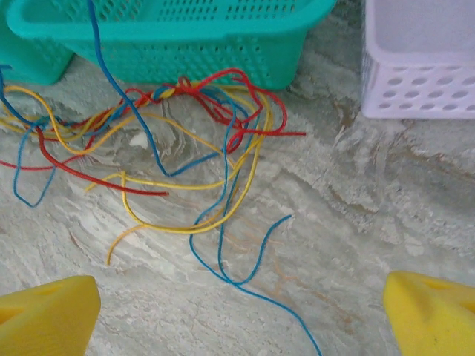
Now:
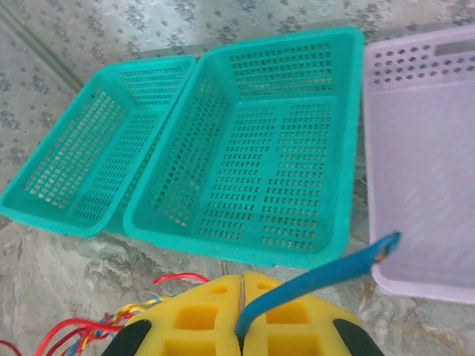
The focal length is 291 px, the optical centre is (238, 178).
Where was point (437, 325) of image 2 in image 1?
[429, 148]
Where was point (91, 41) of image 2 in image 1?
out of view
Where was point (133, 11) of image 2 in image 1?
out of view
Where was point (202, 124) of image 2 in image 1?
out of view
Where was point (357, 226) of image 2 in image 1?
[338, 51]
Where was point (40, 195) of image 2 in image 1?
out of view
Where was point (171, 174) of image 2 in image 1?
out of view
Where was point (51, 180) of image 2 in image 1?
out of view
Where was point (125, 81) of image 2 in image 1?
out of view
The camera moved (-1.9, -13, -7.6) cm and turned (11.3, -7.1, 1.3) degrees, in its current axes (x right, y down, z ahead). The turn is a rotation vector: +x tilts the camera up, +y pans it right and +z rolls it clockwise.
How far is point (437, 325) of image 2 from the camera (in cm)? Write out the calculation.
In image 1: (429, 148)
Lens distortion: small
Corrected for the turn = (429, 148) rotated by (-11.3, 7.1, -1.3) degrees = (485, 200)
Disparity in y = 200 - 325 = -125 px
Pixels from centre = 200 - 178 = 22 px
Depth = (focal length × move down - pixels from centre × move ahead) / disparity = (291 × (-13) - 22 × (-7.6)) / (-125) = (-3783 - (-167.2)) / (-125) = -3615.8 / (-125) = 28.9 cm
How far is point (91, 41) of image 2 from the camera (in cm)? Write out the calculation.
In image 1: out of view, so can't triangulate
Estimated depth ≈ 63.8 cm
